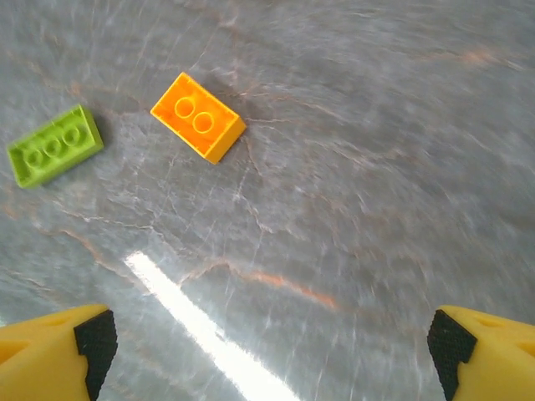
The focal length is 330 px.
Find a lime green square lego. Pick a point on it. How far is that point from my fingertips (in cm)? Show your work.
Where the fingertips would meet: at (272, 320), depth ≈ 9.3 cm
Lime green square lego: at (63, 142), depth ≈ 22.6 cm
Forward = object depth - fingertip depth = 22.6 - 9.3 = 13.3 cm
Right of the fingertips ≈ -14.5 cm
Down from the fingertips ≈ -7.4 cm
Distance = sqrt(forward^2 + right^2 + down^2) = sqrt(13.3^2 + (-14.5)^2 + (-7.4)^2) = 21.0 cm
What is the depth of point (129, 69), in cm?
23.3
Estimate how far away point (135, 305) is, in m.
0.21
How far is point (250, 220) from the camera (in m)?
0.20
